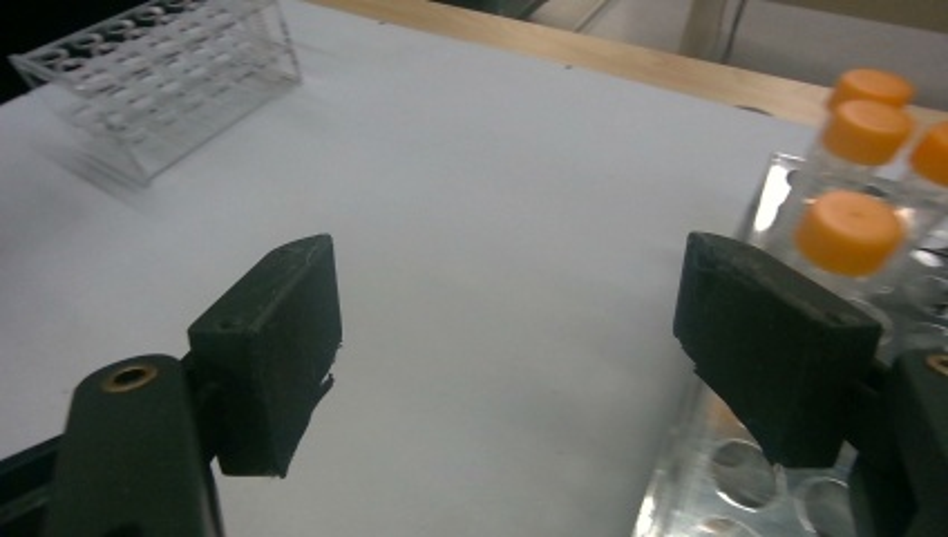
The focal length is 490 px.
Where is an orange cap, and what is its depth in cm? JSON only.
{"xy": [850, 231], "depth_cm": 11.5}
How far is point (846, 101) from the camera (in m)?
0.15
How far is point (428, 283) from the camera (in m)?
0.28
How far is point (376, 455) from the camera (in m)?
0.21
